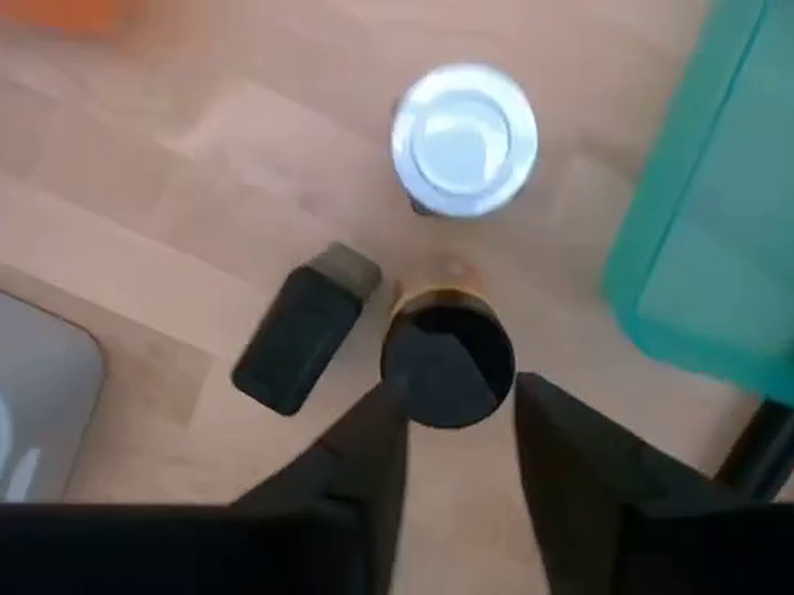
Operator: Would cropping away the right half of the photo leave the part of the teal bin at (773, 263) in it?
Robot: no
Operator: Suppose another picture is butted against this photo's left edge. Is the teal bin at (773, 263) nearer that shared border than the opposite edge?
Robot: no
